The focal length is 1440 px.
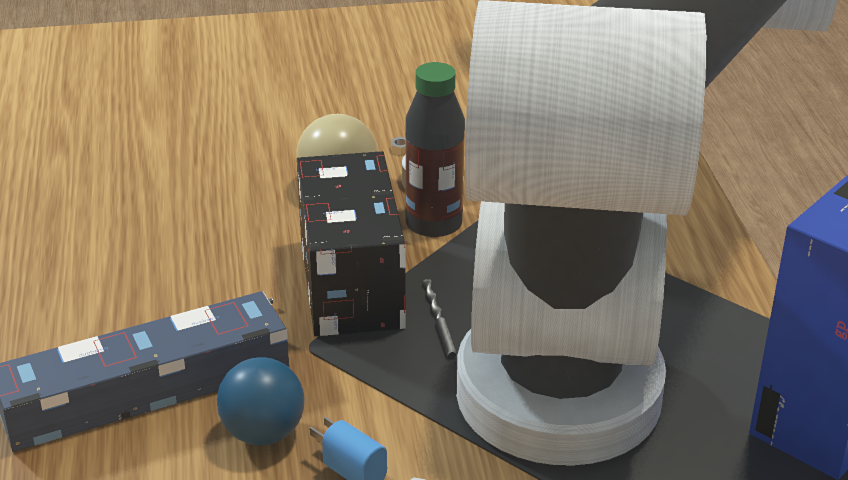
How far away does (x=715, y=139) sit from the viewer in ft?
9.940

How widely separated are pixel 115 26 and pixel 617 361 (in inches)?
28.72

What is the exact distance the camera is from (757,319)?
3.454 ft

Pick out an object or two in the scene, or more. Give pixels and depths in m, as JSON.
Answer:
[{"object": "bottle", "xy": [434, 153], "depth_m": 1.093}]

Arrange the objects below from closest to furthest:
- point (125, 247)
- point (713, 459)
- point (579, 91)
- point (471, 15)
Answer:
point (579, 91), point (713, 459), point (125, 247), point (471, 15)

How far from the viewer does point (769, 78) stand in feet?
10.641

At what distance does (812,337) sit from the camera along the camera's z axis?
88.1 cm

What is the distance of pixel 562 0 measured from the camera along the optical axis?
1.479m

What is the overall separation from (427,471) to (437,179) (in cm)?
26.5

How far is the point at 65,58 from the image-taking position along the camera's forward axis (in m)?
1.374

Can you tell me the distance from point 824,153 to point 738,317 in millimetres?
2037

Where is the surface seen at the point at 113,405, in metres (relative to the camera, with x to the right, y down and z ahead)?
(-0.205, 0.109, 0.955)

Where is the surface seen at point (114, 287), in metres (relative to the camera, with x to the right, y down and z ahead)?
(-0.232, 0.036, 1.083)

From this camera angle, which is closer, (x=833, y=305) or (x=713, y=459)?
(x=833, y=305)

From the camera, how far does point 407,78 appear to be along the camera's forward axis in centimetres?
134.5

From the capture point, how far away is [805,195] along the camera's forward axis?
9.382 feet

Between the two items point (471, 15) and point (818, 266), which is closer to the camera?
point (818, 266)

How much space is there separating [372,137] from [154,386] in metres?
0.304
